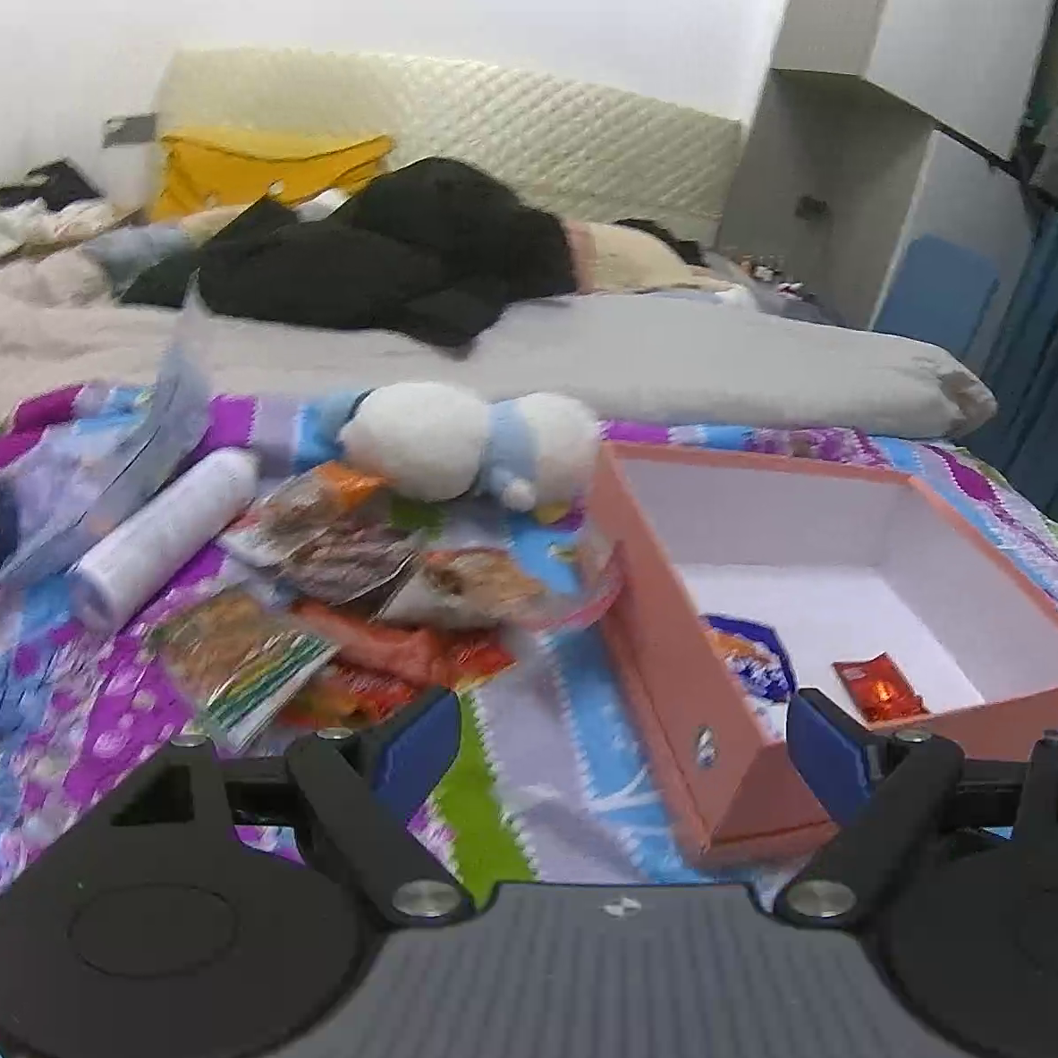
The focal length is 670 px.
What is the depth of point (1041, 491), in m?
2.217
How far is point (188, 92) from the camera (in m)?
1.199
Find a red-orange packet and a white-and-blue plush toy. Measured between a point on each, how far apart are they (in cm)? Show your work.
Red-orange packet: pixel (877, 686), depth: about 50.1 cm
White-and-blue plush toy: pixel (435, 440), depth: about 52.8 cm
Offset in the image plane: about 40.7 cm
Depth offset = 52.8 - 50.1 = 2.7 cm
Total distance = sqrt(offset in the image plane^2 + depth offset^2) = sqrt(40.7^2 + 2.7^2) = 40.8 cm
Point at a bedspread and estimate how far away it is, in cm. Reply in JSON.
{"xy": [63, 690], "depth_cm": 30.6}
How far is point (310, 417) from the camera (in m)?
0.584
